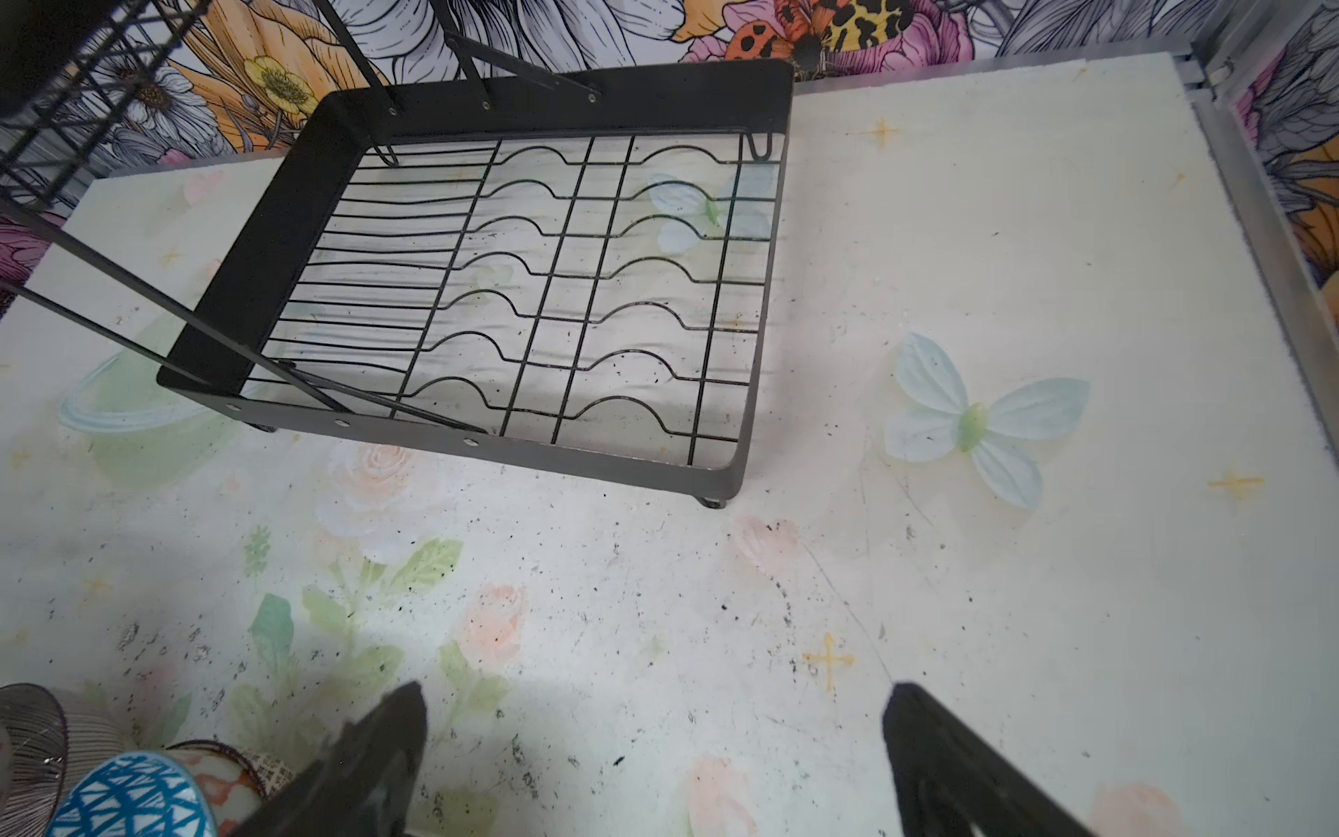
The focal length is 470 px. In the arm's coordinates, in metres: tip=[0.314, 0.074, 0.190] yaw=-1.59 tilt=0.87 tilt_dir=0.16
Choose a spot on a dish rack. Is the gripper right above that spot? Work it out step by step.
Dish rack: at (490, 283)
Going straight down, the gripper lands at: (717, 672)
Offset right in the image ≈ -0.159 m
Offset up in the image ≈ 0.255 m
Image right, in the arm's axes = (cos(yaw), sin(yaw)) = (cos(-1.59), sin(-1.59)) = (-0.019, -1.000)
Image up, in the arm's axes = (-sin(yaw), cos(yaw)) = (1.000, -0.019)
Move = offset right × image right + offset up × image up = -0.159 × (-0.019, -1.000) + 0.255 × (1.000, -0.019) = (0.258, 0.154) m
Goal = tip + move = (0.314, 0.074) + (0.258, 0.154) = (0.572, 0.228) m
Distance to move = √(0.258² + 0.154²) = 0.300 m
Lined up (within 0.02 m)? 0.300 ≥ 0.02, so no
